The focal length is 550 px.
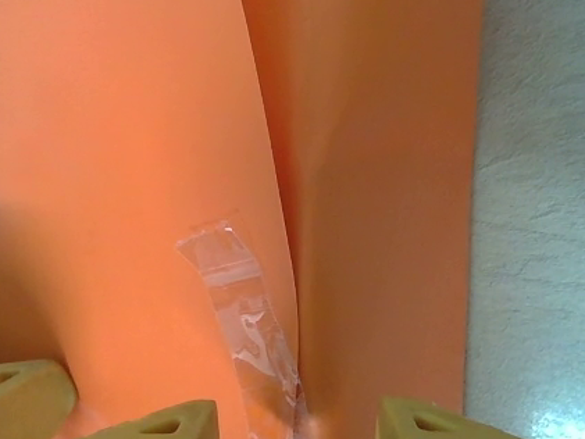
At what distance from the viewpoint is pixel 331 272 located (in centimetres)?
9.4

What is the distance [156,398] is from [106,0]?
9.2 cm

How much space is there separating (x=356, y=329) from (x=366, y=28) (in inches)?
2.05

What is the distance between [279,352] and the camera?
0.322 ft

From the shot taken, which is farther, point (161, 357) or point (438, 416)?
point (161, 357)

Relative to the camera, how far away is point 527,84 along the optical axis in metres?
0.13

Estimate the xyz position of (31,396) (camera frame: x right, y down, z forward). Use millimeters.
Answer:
(-73, 49, 151)

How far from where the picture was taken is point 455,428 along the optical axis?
7.8 centimetres

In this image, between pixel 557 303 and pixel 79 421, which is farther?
pixel 79 421

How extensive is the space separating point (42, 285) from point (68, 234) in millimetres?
25

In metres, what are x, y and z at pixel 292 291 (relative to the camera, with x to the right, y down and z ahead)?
(0.000, 0.012, 0.093)

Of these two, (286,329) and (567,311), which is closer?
(286,329)

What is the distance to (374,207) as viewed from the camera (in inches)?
3.82

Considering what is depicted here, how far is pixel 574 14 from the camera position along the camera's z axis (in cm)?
11.8

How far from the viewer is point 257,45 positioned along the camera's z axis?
0.09 meters

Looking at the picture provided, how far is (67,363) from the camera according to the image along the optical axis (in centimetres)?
15.6

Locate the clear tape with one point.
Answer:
(232,299)

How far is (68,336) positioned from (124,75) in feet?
0.26
